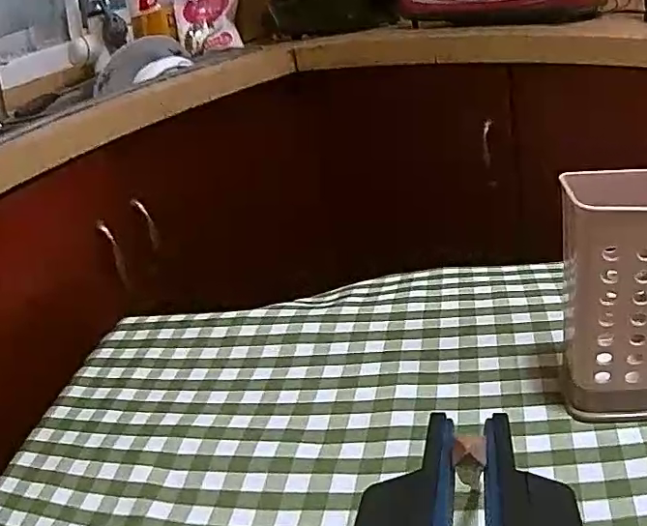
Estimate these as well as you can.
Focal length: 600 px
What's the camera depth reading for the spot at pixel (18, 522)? 35.0cm
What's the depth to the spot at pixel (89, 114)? 63.9cm
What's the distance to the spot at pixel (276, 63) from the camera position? 89.1cm
